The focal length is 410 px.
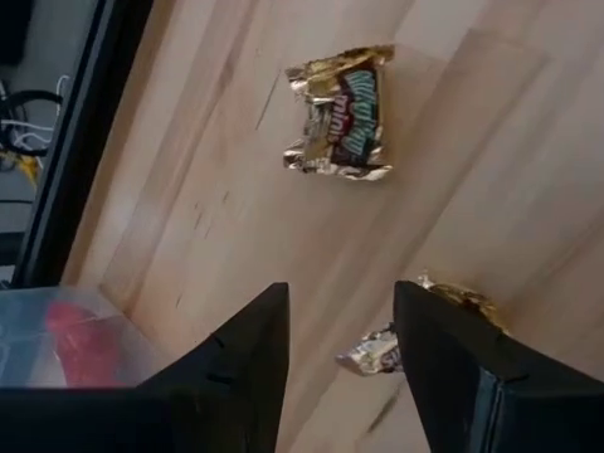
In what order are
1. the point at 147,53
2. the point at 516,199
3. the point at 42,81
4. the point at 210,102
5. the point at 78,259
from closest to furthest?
the point at 516,199, the point at 210,102, the point at 147,53, the point at 78,259, the point at 42,81

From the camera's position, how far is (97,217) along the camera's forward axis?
238mm

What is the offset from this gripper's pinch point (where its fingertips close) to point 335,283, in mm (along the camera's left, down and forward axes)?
(-4, 2, 51)

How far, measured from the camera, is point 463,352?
0.068 m

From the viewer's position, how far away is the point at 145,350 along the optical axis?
0.217m

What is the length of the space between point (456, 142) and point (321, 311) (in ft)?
0.265

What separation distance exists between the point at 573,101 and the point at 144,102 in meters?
0.191

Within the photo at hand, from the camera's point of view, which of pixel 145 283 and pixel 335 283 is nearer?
pixel 335 283

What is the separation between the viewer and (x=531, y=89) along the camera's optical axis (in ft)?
0.407

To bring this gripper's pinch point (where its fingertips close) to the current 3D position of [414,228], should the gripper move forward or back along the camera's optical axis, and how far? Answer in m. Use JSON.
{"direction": "forward", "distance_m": 0.034}

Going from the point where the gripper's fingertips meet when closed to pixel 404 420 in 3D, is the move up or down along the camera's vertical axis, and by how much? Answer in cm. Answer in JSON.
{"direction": "down", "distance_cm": 5.1}

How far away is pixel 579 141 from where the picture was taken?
11.8 cm

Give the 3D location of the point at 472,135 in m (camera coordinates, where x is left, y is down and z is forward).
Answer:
(-0.056, -0.030, 0.133)

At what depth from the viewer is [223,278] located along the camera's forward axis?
0.190 meters

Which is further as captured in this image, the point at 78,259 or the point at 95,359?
the point at 78,259

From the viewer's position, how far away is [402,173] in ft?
0.478

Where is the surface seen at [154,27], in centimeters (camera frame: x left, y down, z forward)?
(7.6, -10.3, 20.9)

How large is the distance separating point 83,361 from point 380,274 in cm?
15.3

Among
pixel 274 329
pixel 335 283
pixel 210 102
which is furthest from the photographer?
pixel 210 102

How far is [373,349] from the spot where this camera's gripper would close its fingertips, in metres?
0.052

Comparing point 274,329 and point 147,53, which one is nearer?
point 274,329

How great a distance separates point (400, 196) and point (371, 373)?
0.067 meters

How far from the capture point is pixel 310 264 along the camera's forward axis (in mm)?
166

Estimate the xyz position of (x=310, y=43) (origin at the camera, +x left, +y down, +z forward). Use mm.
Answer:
(-3, -73, 163)

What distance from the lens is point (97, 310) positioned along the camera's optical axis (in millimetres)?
228

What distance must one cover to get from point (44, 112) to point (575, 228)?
2.099 metres
